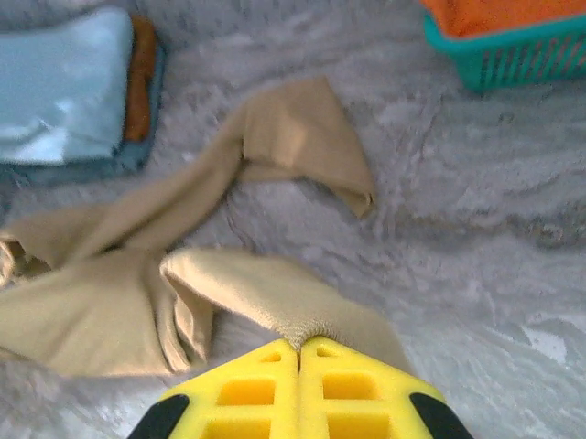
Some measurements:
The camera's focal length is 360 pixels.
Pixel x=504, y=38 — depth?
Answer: 30.7 cm
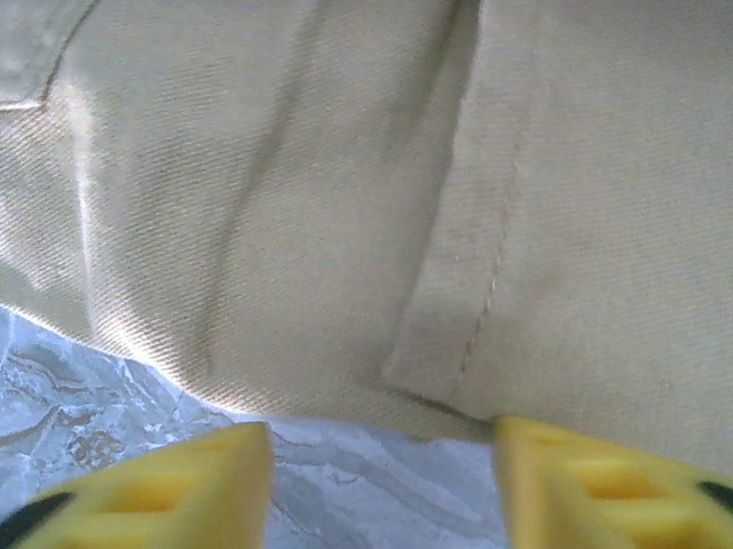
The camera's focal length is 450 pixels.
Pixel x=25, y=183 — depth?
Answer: 13.0 cm
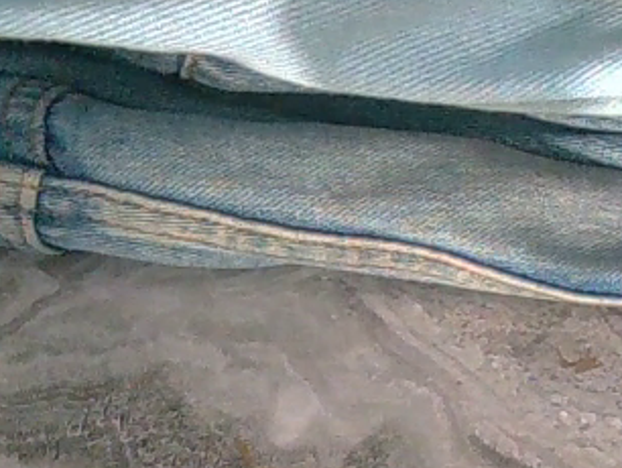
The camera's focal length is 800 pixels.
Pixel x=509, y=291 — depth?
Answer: 18.6 cm
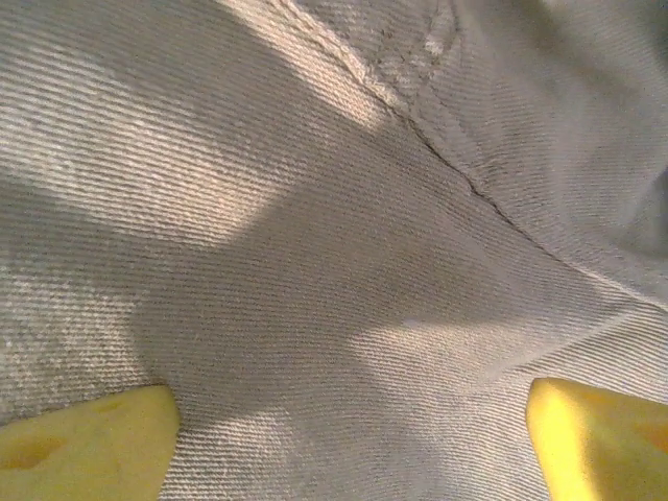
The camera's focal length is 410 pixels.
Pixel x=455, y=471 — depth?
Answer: 12.8 cm
